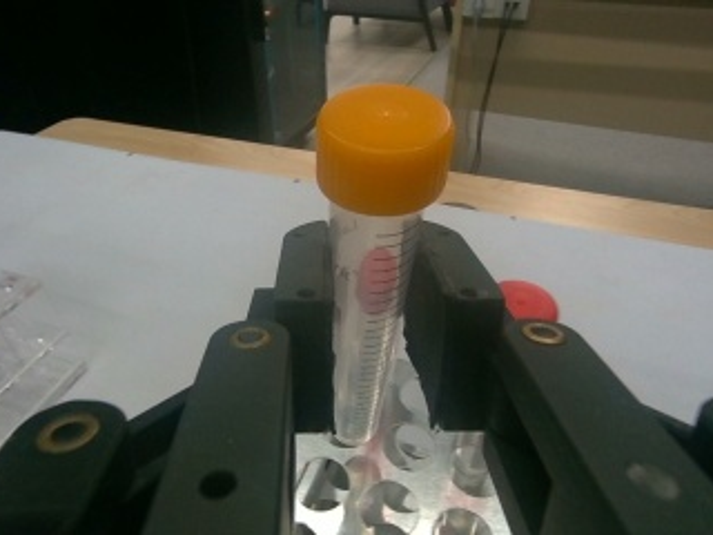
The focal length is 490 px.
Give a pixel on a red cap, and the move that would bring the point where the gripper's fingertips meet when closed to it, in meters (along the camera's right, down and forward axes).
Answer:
[529,302], offset (0.044, 0.003, 0.023)

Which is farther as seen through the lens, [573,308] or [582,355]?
[573,308]

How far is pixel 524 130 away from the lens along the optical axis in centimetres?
227.7

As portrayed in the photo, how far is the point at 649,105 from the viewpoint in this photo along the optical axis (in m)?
1.365

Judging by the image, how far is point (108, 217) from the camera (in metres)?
0.419

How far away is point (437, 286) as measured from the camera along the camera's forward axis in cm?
8.1

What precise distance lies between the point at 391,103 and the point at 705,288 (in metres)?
0.365

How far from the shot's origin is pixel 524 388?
67mm

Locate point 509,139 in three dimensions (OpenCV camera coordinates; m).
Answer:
(0.682, -0.576, 2.206)

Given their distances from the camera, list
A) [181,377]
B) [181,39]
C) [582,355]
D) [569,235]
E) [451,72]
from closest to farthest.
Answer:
[582,355], [181,377], [569,235], [181,39], [451,72]

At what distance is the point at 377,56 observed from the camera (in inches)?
125.54

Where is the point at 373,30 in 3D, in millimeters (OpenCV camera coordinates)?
(126, -1843, 3758)

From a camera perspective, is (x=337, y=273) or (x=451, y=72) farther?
(x=451, y=72)

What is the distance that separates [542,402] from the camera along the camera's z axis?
0.061 metres

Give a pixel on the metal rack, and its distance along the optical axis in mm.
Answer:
(386, 491), 148 mm

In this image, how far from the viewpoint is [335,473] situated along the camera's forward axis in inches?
6.11

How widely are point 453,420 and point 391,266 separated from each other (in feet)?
0.094

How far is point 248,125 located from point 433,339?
1.617 meters

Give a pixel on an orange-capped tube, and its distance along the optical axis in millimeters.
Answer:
(382, 152), 67 millimeters

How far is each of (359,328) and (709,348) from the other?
0.301 m
